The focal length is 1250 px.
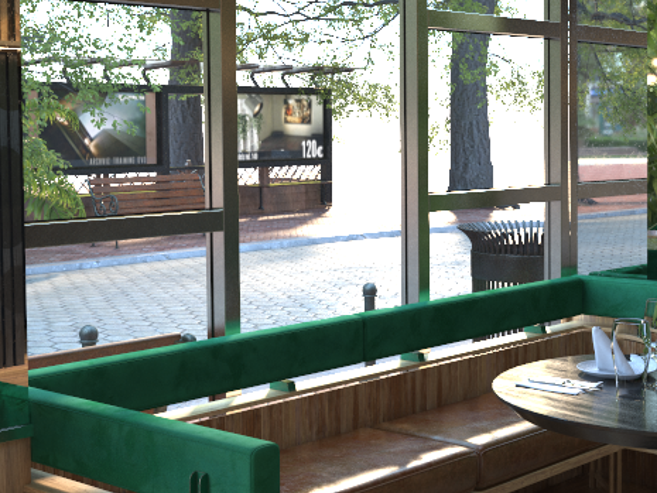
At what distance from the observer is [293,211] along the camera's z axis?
4.29 metres

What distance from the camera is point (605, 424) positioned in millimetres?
3068

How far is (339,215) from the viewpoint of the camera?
4.46 metres

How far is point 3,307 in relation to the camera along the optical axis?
300 centimetres

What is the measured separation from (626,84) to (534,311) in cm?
104

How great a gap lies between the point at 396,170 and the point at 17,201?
1.95 m

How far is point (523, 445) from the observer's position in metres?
4.16

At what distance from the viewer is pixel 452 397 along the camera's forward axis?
15.3 ft

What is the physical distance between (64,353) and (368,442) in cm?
102

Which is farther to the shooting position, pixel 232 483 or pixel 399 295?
pixel 399 295

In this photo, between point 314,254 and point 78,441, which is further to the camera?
point 314,254

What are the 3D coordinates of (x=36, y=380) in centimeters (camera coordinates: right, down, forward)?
(-77, 35, 336)

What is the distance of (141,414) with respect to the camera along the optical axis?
2.86 metres

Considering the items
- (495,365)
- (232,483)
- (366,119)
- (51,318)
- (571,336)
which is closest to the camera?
(232,483)

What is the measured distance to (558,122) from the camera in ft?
17.6

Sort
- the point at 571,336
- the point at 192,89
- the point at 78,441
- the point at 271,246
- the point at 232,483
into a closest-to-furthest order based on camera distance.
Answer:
1. the point at 232,483
2. the point at 78,441
3. the point at 192,89
4. the point at 271,246
5. the point at 571,336

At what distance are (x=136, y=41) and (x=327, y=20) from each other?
84 centimetres

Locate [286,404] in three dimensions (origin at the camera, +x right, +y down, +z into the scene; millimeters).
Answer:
(-133, 504, 4049)

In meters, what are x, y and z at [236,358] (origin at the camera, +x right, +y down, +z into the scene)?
(-0.28, 0.34, 3.87)

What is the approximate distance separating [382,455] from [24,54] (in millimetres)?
1605

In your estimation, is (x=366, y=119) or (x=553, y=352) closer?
(x=366, y=119)

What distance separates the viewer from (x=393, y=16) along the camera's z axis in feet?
15.1

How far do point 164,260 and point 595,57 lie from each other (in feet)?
7.57
